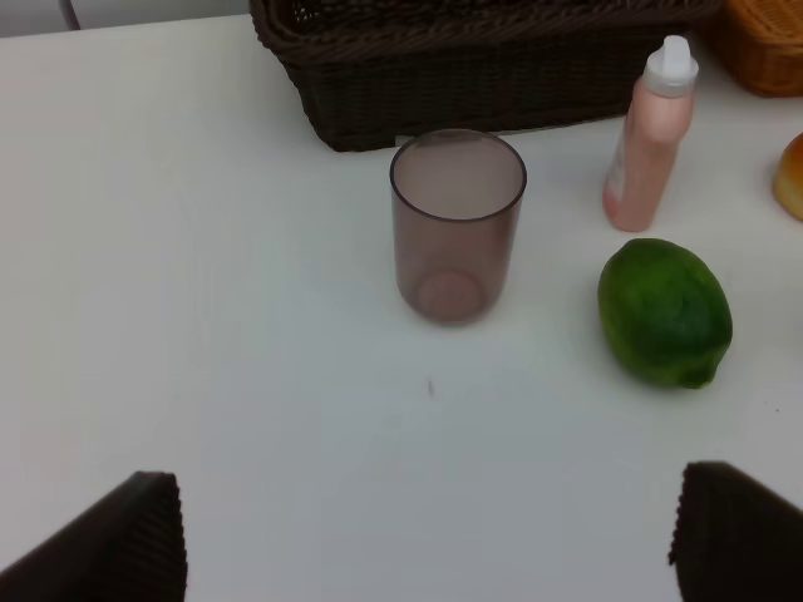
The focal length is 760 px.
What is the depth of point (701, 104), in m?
0.60
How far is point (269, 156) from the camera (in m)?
0.57
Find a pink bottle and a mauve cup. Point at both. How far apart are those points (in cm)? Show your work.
Pink bottle: pixel (659, 116), depth: about 43.9 cm
Mauve cup: pixel (458, 181), depth: about 43.6 cm
Gap in the image plane: about 12.0 cm
Depth gap = 43.9 - 43.6 = 0.3 cm
Straight-line distance = sqrt(gap in the image plane^2 + depth gap^2) = sqrt(12.0^2 + 0.3^2) = 12.0 cm
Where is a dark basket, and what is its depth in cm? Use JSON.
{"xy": [383, 69], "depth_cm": 49.7}
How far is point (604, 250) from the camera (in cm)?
50.5
